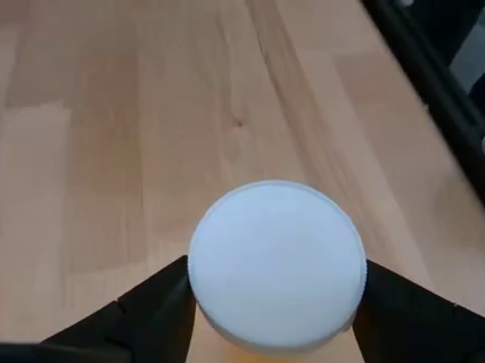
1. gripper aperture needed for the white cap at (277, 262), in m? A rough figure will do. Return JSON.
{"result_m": 0.04}
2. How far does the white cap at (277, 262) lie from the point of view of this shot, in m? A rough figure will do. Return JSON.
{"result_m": 0.09}
